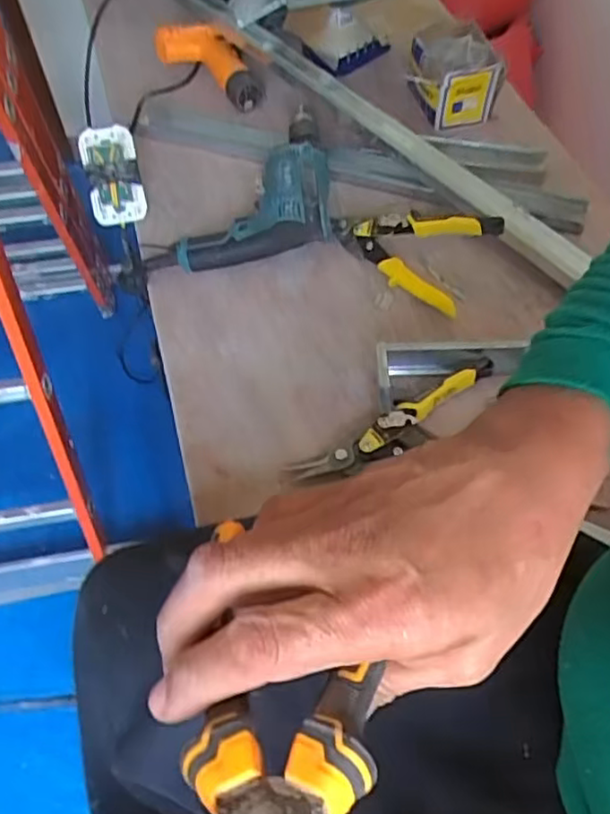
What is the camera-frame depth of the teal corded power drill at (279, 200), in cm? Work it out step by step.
Opposite edges: (315, 122), (182, 268)
Actual span parallel to the image plane ≈ 24.6 cm
Span in the image = sqrt((315 - 182)^2 + (268 - 122)^2) = 197 px
Focal length ≈ 660 px
Distance from the camera = focal length * actual span / span in the image = 660 * 24.6 / 197 = 82.4 cm
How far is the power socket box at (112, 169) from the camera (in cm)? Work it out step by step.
Opposite edges: (100, 127), (122, 227)
Actual span parallel to the image plane ≈ 13.1 cm
Span in the image = sqrt((122 - 100)^2 + (227 - 127)^2) = 102 px
Distance from the camera = focal length * actual span / span in the image = 660 * 13.1 / 102 = 84.8 cm
